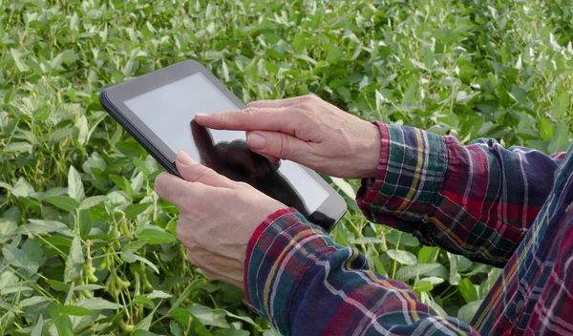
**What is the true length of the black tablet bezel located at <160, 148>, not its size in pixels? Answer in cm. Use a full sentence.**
The overall length of the black tablet bezel located at <160, 148> works out to 18.4 centimetres.

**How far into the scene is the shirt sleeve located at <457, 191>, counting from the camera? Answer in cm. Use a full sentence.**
The estimated depth of the shirt sleeve located at <457, 191> from the camera is 72.9 centimetres.

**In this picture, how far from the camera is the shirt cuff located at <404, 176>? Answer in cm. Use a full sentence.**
From where the picture was taken, the shirt cuff located at <404, 176> is about 72.3 centimetres away.

